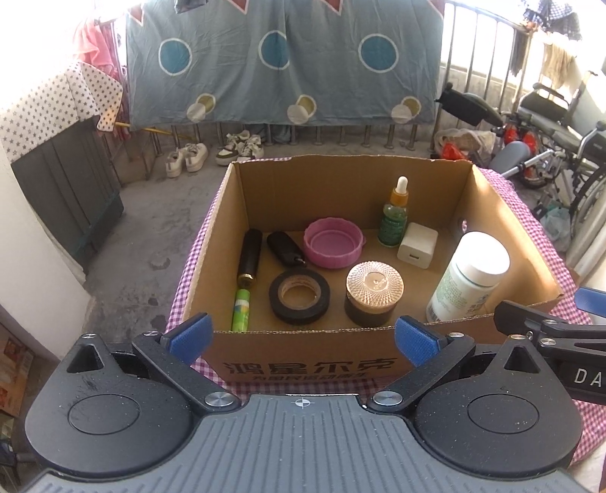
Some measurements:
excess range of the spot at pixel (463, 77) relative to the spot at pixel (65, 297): 529 mm
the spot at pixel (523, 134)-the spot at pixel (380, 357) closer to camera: the spot at pixel (380, 357)
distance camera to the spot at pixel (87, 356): 71 mm
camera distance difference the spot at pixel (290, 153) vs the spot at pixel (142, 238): 436 mm
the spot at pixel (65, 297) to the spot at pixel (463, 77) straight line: 2053 mm
